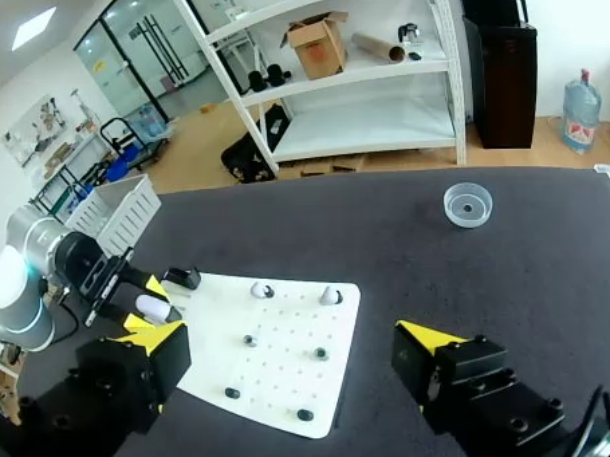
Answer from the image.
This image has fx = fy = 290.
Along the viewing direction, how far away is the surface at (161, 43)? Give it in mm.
2814 millimetres.
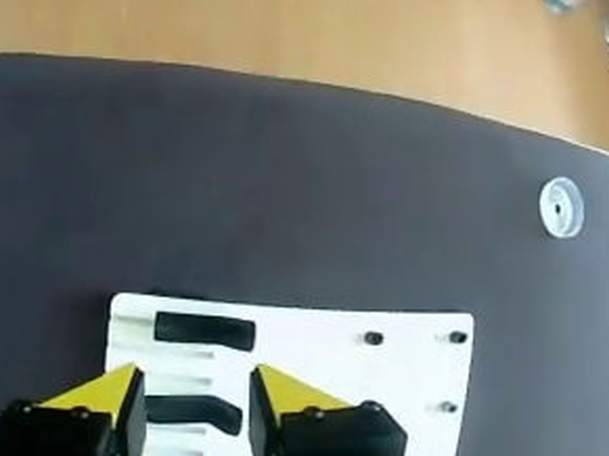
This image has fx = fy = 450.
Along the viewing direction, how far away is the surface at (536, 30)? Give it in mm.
1482 millimetres.
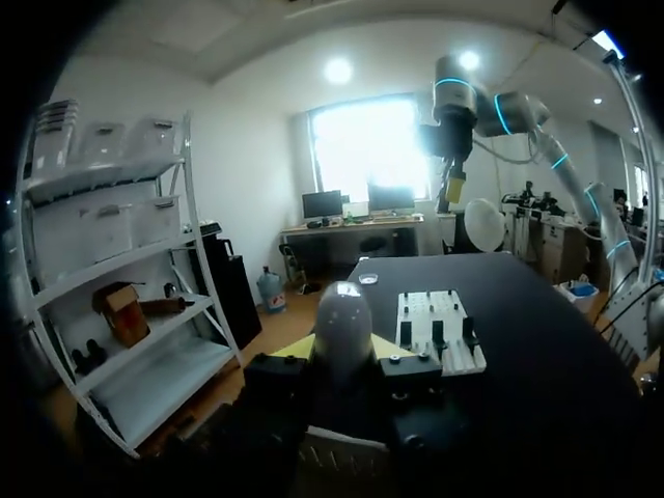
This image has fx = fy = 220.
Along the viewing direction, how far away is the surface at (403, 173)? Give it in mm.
2780 millimetres.
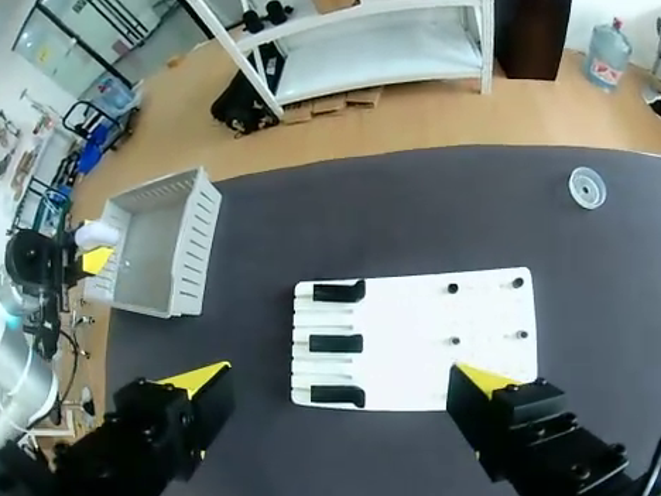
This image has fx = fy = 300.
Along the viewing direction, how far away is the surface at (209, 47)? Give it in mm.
2551 millimetres.
